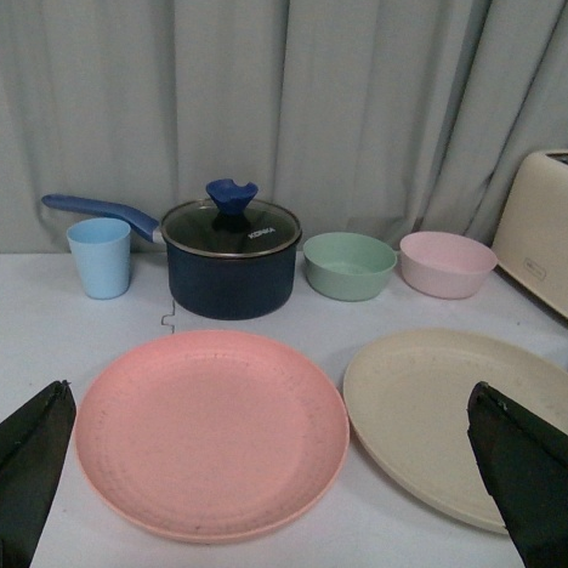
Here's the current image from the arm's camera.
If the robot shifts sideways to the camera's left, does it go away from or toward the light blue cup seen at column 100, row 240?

toward

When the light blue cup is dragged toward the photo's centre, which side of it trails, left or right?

left

